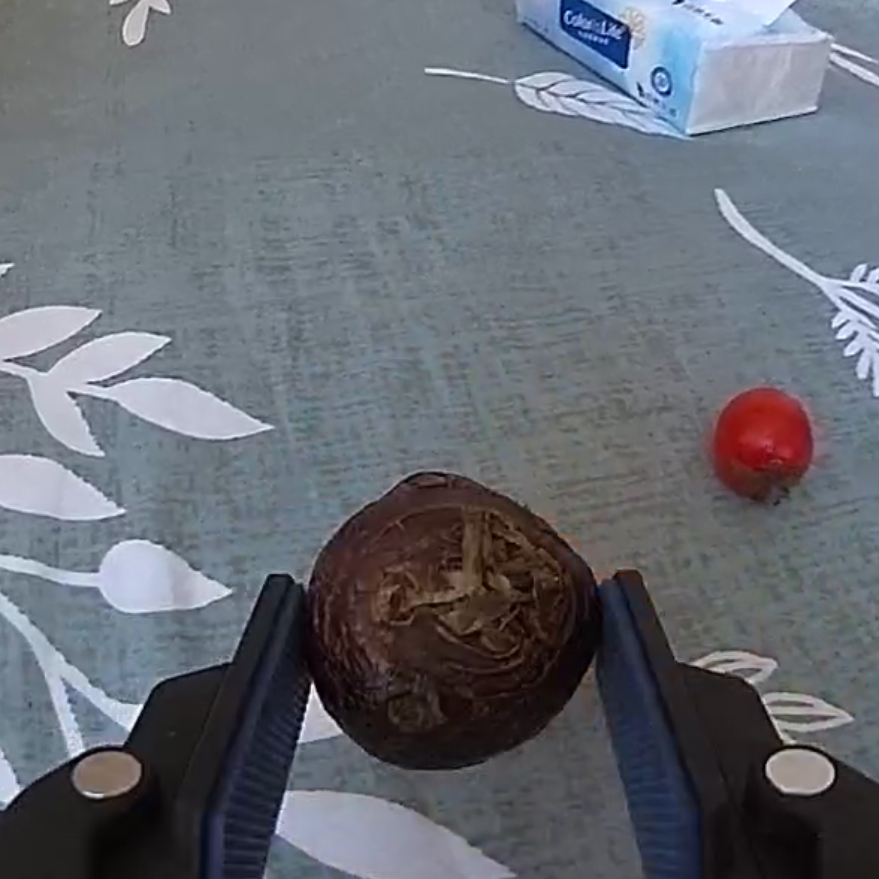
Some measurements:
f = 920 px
If the red tomato seen at (764, 432) were picked up and set down right beside the brown round fruit seen at (449, 607), would it have moved mostly toward the camera or away from the camera?

toward the camera

Would the red tomato seen at (764, 432) fit inside a box that only just holds the tissue box seen at (624, 8)?

yes

Reading the scene right to left like a line of text, which comes first, the brown round fruit seen at (449, 607) or the red tomato seen at (764, 432)?

the red tomato

In the camera's image, would moving the brown round fruit seen at (449, 607) straight to the right head it toward the red tomato seen at (764, 432)?

yes

To focus on the brown round fruit seen at (449, 607) instead of the red tomato seen at (764, 432), should a photographer set the lens nearer or farther?

nearer

Scanning this photo from top to bottom, which of the red tomato seen at (764, 432) or the brown round fruit seen at (449, 607) do you reach last?

the brown round fruit

